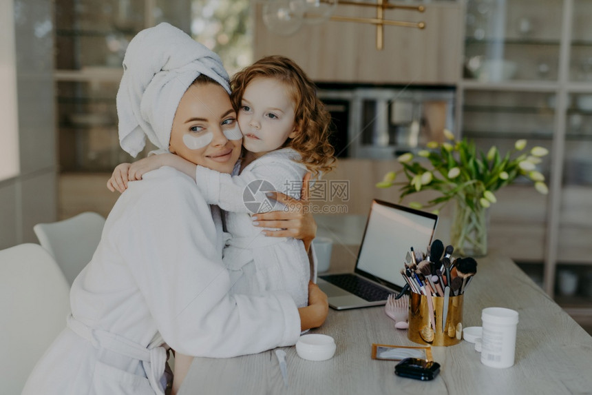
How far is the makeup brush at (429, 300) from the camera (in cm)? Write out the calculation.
Opposite edges: (417, 276), (435, 331)
Physical size across the view ≈ 11.0 cm
Size in pixels = sqrt((435 - 417)^2 + (331 - 276)^2) = 58 px
Focal length ≈ 590 px
Depth = focal length * physical size / size in pixels = 590 * 11.0 / 58 = 111.9 cm
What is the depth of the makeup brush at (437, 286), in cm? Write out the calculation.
Opposite edges: (433, 275), (442, 297)
Physical size across the view ≈ 4.5 cm
Size in pixels = sqrt((442 - 433)^2 + (297 - 275)^2) = 24 px
Depth = focal length * physical size / size in pixels = 590 * 4.5 / 24 = 110.6 cm
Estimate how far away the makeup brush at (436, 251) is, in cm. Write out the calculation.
Opposite edges: (439, 239), (434, 264)
Physical size across the view ≈ 4.8 cm
Size in pixels = sqrt((439 - 434)^2 + (264 - 239)^2) = 25 px
Depth = focal length * physical size / size in pixels = 590 * 4.8 / 25 = 113.3 cm
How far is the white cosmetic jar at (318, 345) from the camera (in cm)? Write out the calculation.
Opposite edges: (295, 347), (336, 347)
Physical size across the view ≈ 7.3 cm
Size in pixels = 336 - 295 = 41 px
Depth = focal length * physical size / size in pixels = 590 * 7.3 / 41 = 105.0 cm
